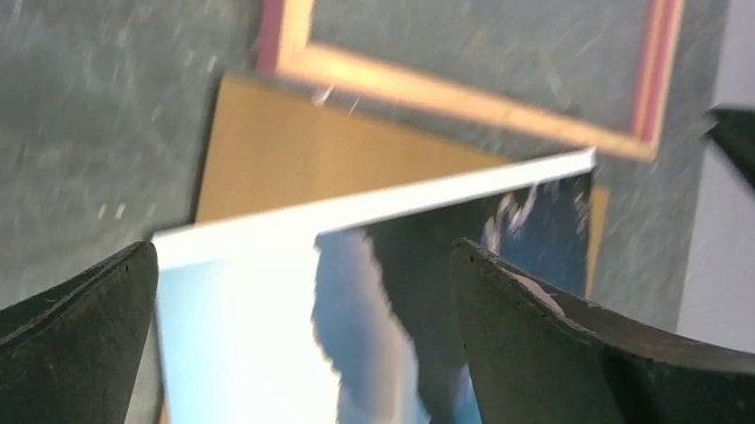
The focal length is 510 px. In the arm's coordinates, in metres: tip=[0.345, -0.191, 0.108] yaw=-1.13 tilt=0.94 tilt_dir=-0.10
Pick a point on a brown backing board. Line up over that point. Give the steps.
Brown backing board: at (294, 154)
Where the gripper would land: (175, 211)
Gap right in the image ~ 0.063 m
Gap up in the image ~ 0.025 m
Image right, in the arm's axes = (cos(yaw), sin(yaw)) = (cos(-1.13), sin(-1.13)) = (0.427, -0.904)
Image up, in the arm's axes = (-sin(yaw), cos(yaw)) = (0.904, 0.427)
Move = gap right * image right + gap up * image up = 0.063 * (0.427, -0.904) + 0.025 * (0.904, 0.427) = (0.050, -0.046) m
Target = tip + move = (0.345, -0.191) + (0.050, -0.046) = (0.395, -0.237) m
Distance to move = sqrt(0.050**2 + (-0.046)**2) = 0.068 m
Lined up before the move (within 0.02 m)? 0.068 >= 0.02, so no
